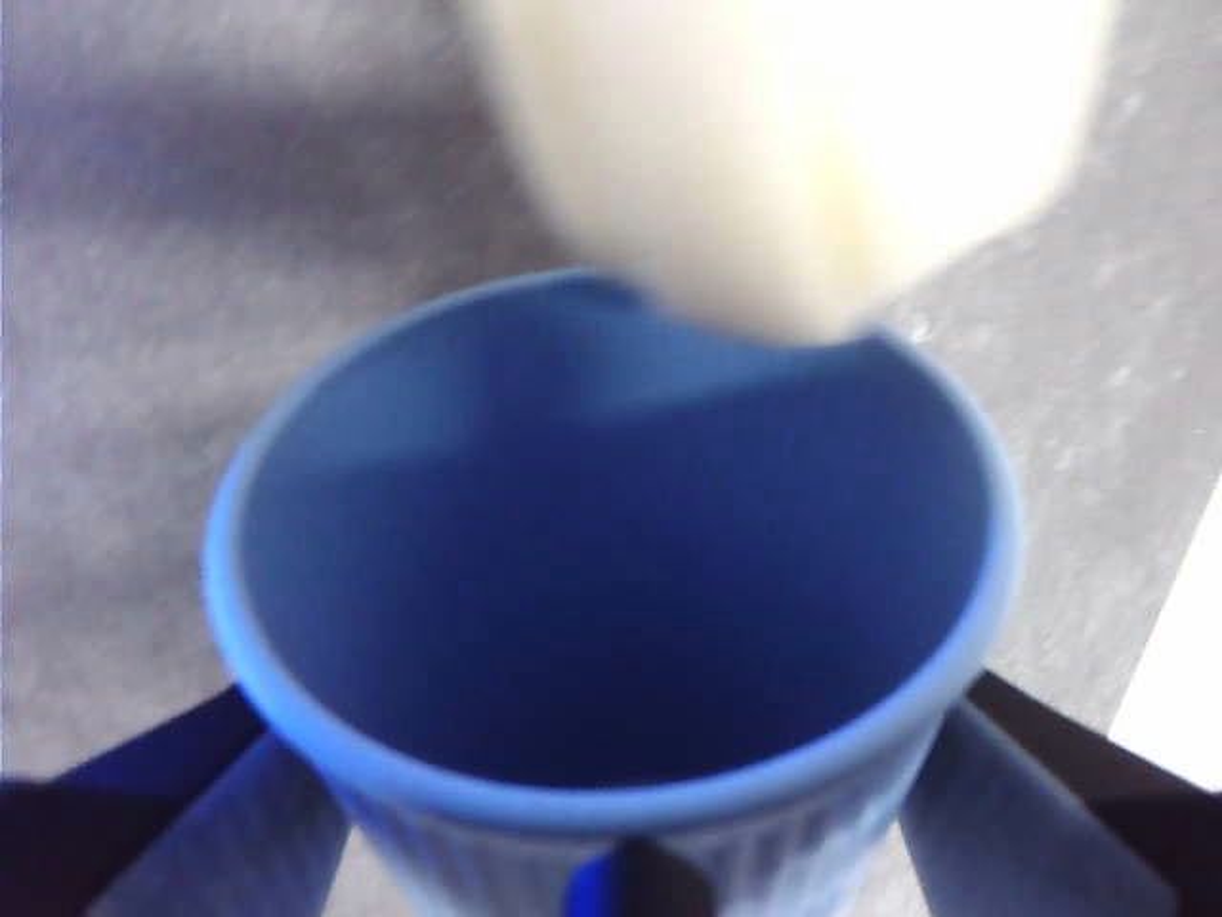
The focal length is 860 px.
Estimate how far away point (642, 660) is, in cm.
14.7
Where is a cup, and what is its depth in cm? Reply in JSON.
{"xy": [611, 593], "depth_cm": 13.8}
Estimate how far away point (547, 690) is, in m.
0.099
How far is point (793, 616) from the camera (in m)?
0.128
